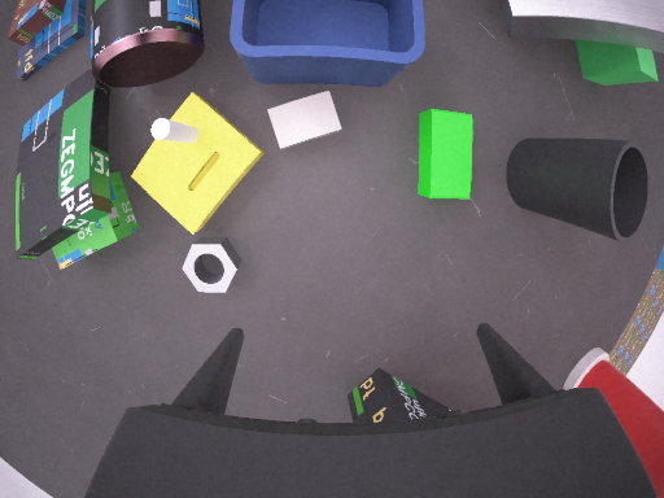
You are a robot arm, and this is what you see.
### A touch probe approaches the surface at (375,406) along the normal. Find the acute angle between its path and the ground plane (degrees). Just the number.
0

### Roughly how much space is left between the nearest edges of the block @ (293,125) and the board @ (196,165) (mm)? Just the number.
11

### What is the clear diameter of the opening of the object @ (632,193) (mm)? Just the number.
52

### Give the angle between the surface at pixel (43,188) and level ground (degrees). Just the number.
22

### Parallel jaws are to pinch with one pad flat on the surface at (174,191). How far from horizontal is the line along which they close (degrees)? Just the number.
90

